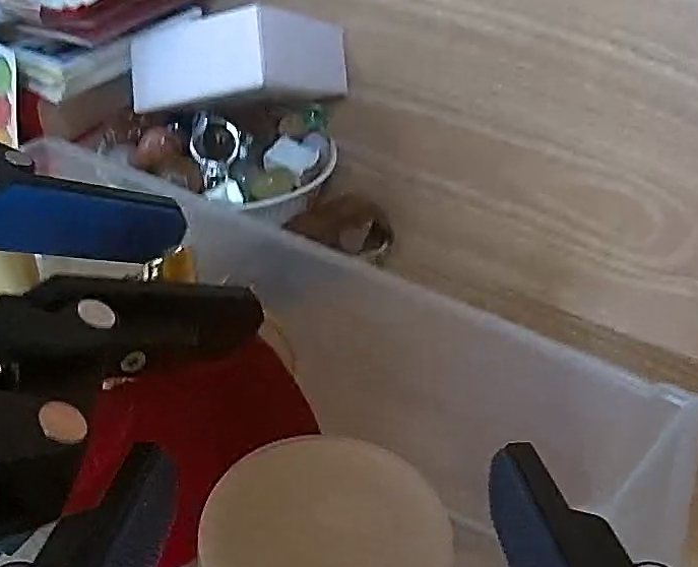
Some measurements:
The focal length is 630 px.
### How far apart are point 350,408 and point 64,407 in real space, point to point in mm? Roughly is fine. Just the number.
145

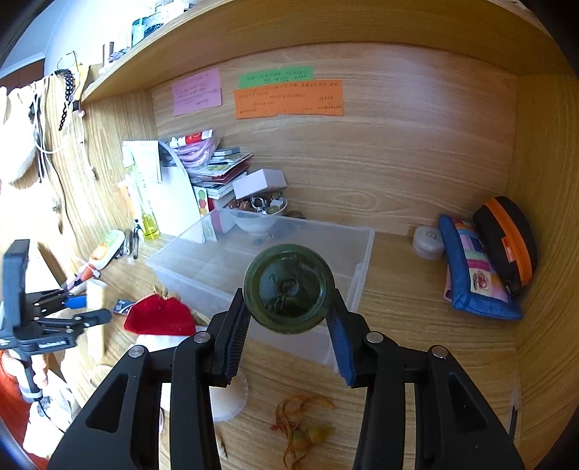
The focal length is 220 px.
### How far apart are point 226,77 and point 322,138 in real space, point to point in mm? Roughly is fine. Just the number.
229

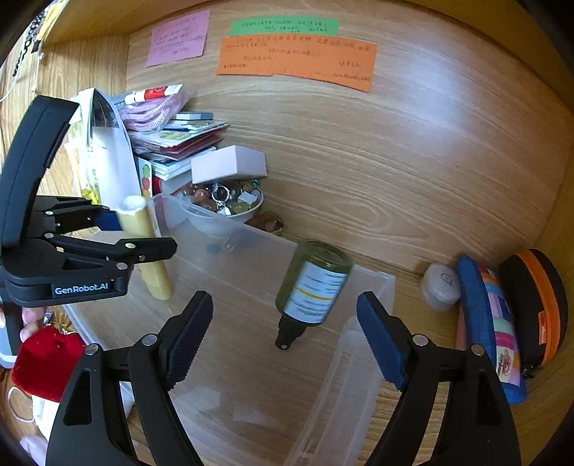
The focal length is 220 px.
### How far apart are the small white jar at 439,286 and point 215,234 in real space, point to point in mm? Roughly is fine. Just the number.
289

